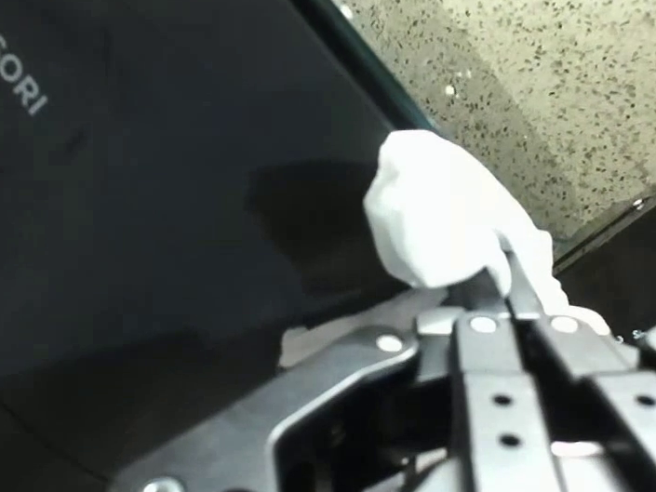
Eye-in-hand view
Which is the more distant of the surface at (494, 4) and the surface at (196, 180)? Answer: Of the surface at (494, 4) and the surface at (196, 180), the one farther from the camera is the surface at (494, 4).
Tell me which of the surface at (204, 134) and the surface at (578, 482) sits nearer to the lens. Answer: Looking at the surface at (204, 134) and the surface at (578, 482), what sits nearer the lens is the surface at (578, 482).
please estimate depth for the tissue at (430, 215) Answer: The depth of the tissue at (430, 215) is 14.5 centimetres.
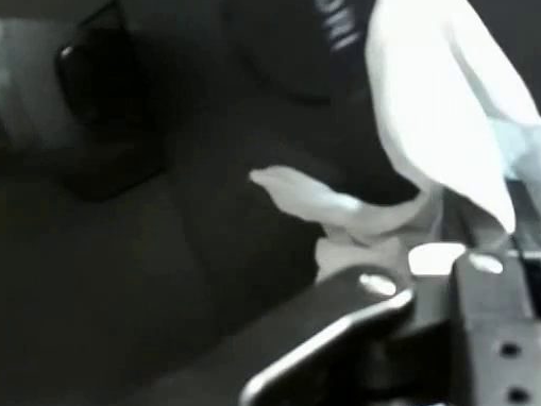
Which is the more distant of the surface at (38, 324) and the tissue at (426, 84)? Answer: Of the surface at (38, 324) and the tissue at (426, 84), the one farther from the camera is the surface at (38, 324).
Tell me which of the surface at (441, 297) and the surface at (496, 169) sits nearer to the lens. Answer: Looking at the surface at (441, 297) and the surface at (496, 169), what sits nearer the lens is the surface at (441, 297).
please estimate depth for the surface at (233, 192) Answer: The depth of the surface at (233, 192) is 20.6 centimetres.
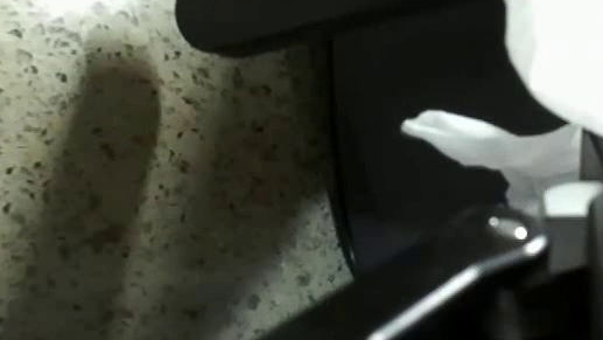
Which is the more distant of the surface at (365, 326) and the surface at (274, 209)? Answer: Of the surface at (365, 326) and the surface at (274, 209), the one farther from the camera is the surface at (274, 209).
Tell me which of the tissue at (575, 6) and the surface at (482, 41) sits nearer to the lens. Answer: Looking at the tissue at (575, 6) and the surface at (482, 41), what sits nearer the lens is the tissue at (575, 6).
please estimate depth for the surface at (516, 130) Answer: The depth of the surface at (516, 130) is 26.0 centimetres.
